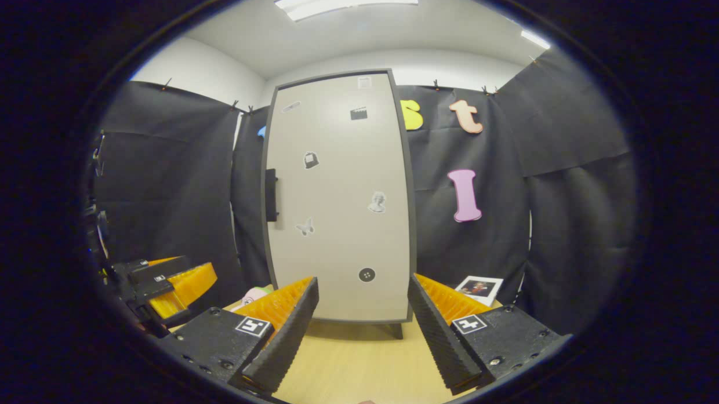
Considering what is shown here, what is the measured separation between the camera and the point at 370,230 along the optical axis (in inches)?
17.73

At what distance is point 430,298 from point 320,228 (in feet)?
1.29

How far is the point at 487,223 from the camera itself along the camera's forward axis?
909 millimetres

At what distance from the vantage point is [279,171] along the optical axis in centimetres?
49.3

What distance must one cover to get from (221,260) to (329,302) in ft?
3.54

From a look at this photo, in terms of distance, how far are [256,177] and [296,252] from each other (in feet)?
3.09

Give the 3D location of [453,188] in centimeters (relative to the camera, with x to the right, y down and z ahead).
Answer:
(54.3, -9.0, 98.3)

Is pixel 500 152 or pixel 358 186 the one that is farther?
pixel 500 152

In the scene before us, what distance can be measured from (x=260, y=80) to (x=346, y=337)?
2.68m

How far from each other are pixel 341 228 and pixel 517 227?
3.630 ft

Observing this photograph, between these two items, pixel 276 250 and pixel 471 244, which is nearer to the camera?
pixel 276 250

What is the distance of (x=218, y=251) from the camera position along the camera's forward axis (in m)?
1.01

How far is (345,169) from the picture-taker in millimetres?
464

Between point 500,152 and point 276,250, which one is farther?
point 500,152

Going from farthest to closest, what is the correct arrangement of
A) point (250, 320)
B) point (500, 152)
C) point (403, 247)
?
1. point (500, 152)
2. point (403, 247)
3. point (250, 320)

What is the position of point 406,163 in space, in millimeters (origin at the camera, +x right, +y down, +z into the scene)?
(117, -108, 444)

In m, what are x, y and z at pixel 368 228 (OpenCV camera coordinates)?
(0.022, 0.074, 0.451)

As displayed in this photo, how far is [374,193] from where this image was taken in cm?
45.2

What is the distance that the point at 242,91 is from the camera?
1.34 m

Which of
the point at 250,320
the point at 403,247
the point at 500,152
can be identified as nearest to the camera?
the point at 250,320

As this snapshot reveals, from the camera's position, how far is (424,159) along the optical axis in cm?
103.6

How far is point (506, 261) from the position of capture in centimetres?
85.6

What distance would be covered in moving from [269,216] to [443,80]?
153.6 centimetres
